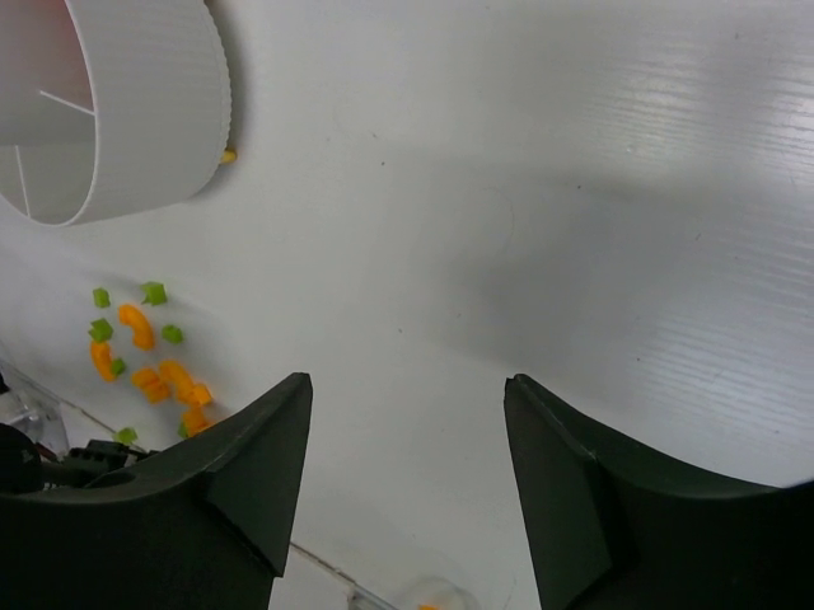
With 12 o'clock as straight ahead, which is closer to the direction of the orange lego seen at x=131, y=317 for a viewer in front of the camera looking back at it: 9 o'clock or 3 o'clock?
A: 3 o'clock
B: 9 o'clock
A: 3 o'clock
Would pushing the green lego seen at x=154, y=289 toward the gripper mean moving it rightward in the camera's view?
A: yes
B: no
A: yes
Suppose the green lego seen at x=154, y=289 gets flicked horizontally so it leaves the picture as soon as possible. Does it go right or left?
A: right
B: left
B: left
